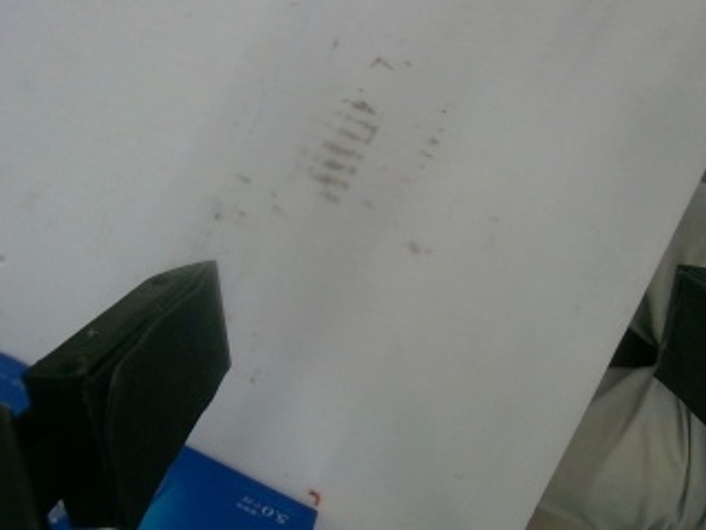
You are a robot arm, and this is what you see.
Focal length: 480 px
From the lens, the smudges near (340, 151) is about 0.333 meters away.
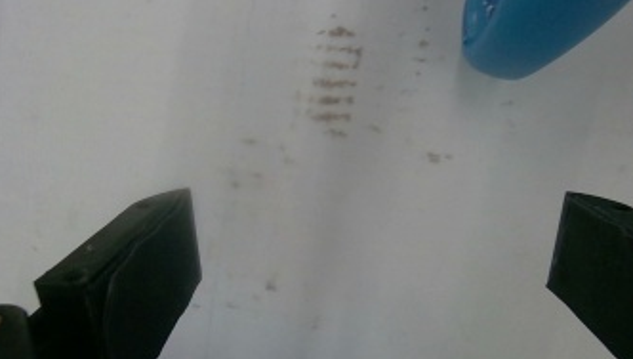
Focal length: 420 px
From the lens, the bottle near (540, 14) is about 0.142 meters away.
